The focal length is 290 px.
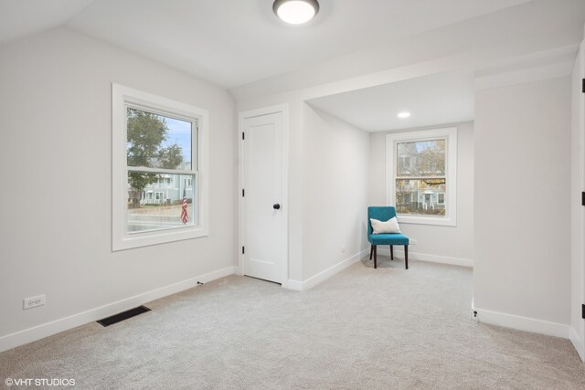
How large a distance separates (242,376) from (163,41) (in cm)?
283

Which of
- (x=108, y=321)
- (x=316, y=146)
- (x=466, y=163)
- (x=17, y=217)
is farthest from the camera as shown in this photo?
(x=466, y=163)

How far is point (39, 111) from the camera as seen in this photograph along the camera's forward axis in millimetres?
2270

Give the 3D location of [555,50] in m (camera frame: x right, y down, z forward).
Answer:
(1.98, -1.09, 2.17)

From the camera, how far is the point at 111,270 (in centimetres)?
271

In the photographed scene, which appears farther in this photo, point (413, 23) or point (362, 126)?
point (362, 126)

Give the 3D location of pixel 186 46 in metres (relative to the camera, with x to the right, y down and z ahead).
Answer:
(-1.01, -1.41, 2.72)

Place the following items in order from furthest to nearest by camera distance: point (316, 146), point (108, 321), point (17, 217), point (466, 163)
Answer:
point (466, 163) → point (316, 146) → point (108, 321) → point (17, 217)

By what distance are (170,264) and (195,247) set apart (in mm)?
361

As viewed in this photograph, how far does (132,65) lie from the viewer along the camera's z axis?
2.86m

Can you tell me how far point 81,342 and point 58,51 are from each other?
7.68 ft

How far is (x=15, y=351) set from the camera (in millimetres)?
2084

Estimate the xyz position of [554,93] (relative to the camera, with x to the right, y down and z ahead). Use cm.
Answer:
(211, -82, 232)

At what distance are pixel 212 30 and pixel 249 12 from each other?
43 cm

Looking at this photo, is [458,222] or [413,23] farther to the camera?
[458,222]

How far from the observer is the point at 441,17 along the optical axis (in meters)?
2.22

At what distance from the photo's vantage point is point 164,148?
331cm

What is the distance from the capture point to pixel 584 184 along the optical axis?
1971mm

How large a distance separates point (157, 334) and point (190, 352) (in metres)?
0.43

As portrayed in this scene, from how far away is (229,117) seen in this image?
155 inches

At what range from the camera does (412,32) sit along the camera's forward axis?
7.99 ft

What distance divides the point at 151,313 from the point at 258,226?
1546mm

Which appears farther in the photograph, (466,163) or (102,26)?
(466,163)
